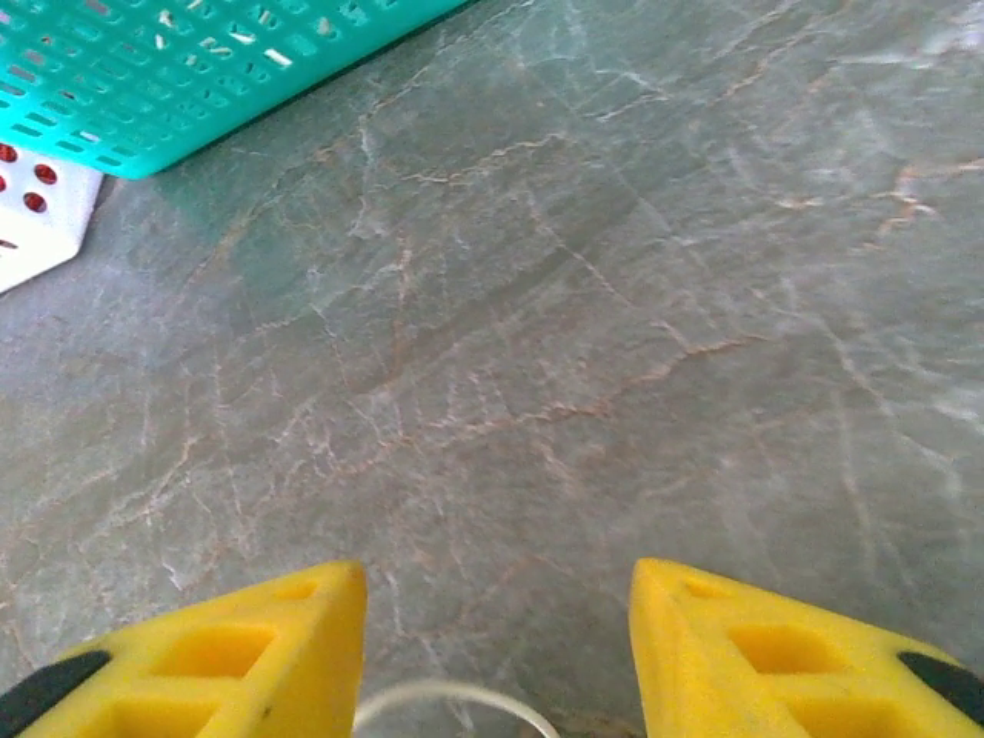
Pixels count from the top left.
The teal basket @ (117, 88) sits 19.8cm from the gripper's fingertips.
